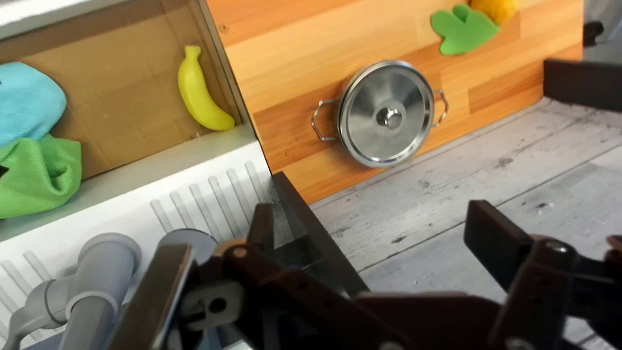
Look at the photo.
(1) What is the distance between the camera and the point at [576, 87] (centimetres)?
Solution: 37.4
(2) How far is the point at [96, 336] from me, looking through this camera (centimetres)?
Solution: 26.4
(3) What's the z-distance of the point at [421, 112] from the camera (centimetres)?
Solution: 33.4
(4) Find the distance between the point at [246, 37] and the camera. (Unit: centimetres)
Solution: 29.4
